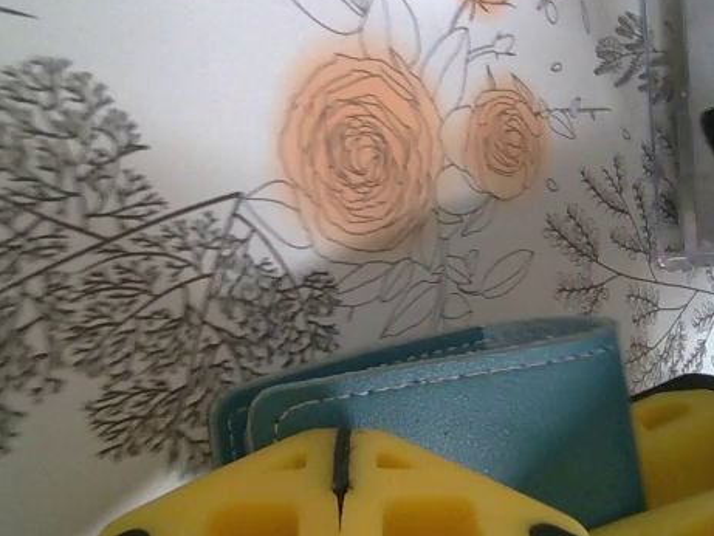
Input: What is the depth value of the surface at (58, 118)? No need to be exact.
Output: 0.08m
Input: Tell me: the surface at (541, 79) or the surface at (336, 347), which is nearer the camera?
Output: The surface at (336, 347)
Input: How far into the scene is the surface at (65, 138), counting from the camera? No need to be exact.
Output: 0.09m
Input: what depth is the surface at (89, 261) at
No need to be exact.
Output: 0.09m
Input: What's the distance to the surface at (168, 347) from the camera position? No need to be exact.
Output: 0.10m
Input: Say the depth of the surface at (674, 16). No need to be exact.
Output: 0.18m
